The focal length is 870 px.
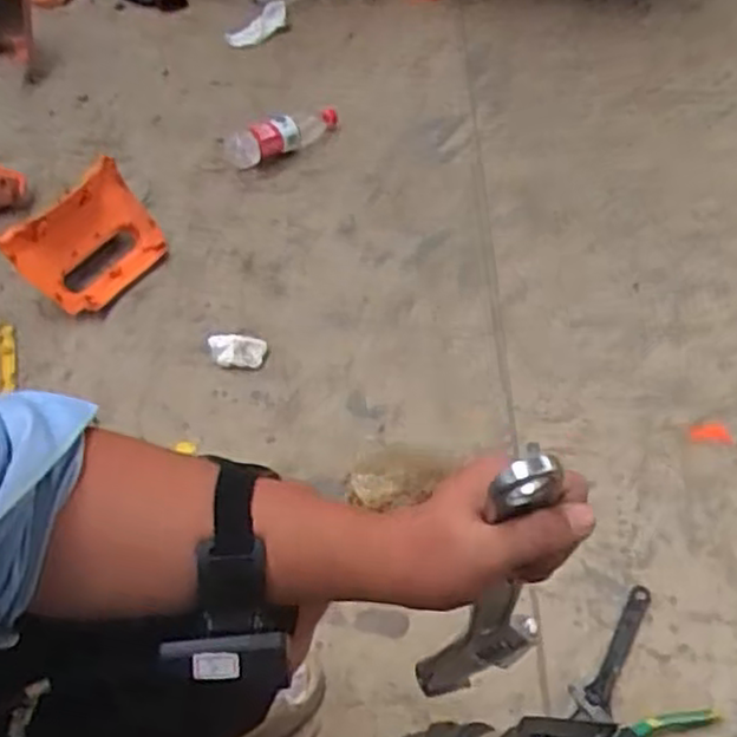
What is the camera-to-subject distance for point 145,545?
1.516ft

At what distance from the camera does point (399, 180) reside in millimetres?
1493

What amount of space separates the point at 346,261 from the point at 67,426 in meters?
0.991

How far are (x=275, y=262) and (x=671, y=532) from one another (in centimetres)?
72.0

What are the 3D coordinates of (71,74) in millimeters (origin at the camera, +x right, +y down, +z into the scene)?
(-584, -577, 1687)

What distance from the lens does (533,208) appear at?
1.459 metres

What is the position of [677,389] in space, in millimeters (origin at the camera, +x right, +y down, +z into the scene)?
(431, 29, 1217)

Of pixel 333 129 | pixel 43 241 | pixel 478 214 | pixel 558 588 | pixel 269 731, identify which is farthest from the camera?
pixel 333 129

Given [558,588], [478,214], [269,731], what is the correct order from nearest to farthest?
[269,731], [558,588], [478,214]

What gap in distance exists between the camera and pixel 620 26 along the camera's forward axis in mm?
1808

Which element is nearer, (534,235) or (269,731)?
(269,731)

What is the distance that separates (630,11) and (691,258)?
2.350 ft

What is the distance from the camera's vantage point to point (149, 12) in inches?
69.58

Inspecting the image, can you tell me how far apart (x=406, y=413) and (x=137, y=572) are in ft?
2.517

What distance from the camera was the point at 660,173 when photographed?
1519 mm

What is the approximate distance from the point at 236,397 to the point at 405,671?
0.461m

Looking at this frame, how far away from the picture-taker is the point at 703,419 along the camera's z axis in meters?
1.191

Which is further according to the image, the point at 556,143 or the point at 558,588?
the point at 556,143

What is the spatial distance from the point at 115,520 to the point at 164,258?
3.260 ft

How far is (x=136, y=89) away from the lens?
1653mm

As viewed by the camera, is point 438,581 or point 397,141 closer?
point 438,581

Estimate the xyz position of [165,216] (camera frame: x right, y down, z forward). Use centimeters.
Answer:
(-35.7, -26.8, 151.9)

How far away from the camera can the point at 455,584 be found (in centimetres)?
45.1
